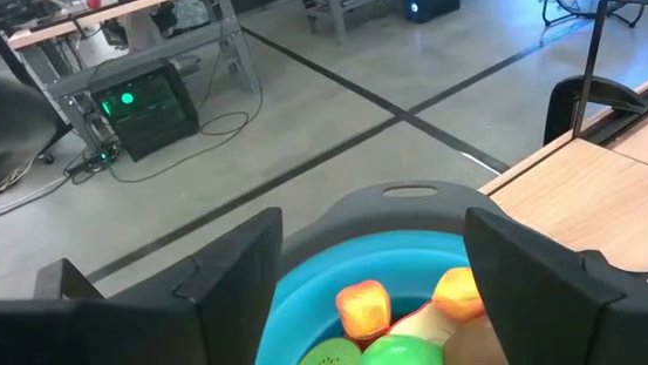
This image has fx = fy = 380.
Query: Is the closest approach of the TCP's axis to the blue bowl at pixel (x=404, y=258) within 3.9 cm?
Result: no
